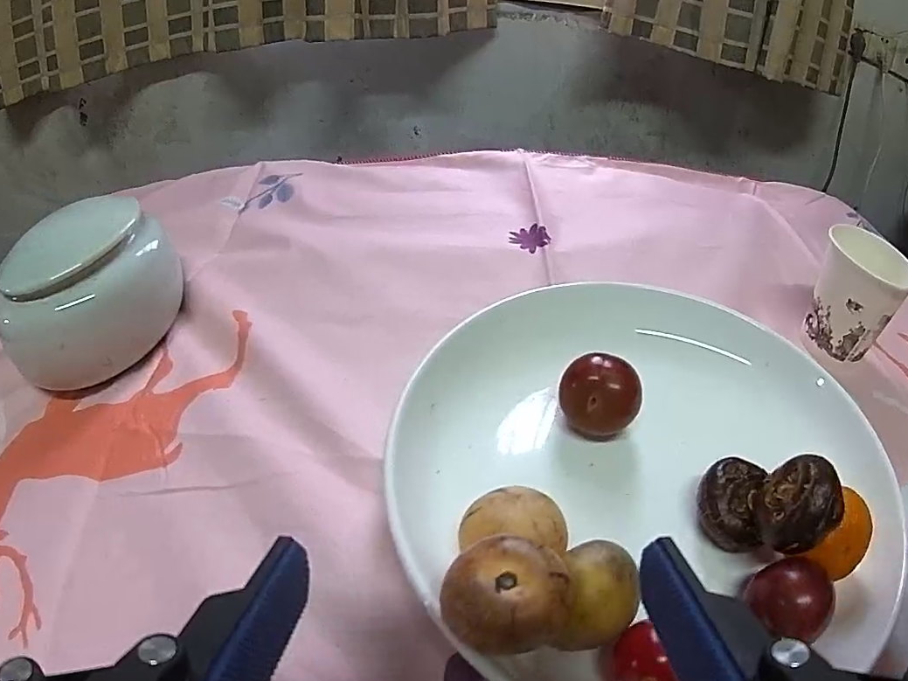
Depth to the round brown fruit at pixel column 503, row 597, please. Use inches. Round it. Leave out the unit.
6
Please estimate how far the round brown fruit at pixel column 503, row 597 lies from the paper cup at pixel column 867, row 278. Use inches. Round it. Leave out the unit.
11
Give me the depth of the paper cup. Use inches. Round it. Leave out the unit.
10
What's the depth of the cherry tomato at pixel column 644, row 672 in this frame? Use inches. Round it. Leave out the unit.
6
